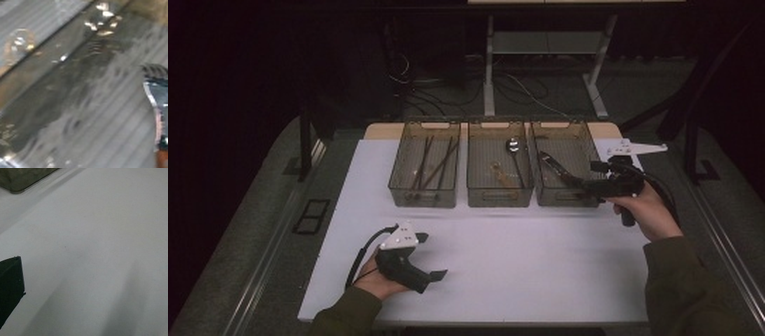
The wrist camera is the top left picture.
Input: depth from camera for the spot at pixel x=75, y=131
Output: Around 24.5 centimeters.
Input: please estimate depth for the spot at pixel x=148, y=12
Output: It's 27.8 centimeters away.
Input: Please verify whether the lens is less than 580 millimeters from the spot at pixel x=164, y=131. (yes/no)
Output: yes
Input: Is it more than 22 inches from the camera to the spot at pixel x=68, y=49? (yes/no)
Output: no
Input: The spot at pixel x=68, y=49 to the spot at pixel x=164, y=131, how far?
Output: Around 9.4 centimeters.
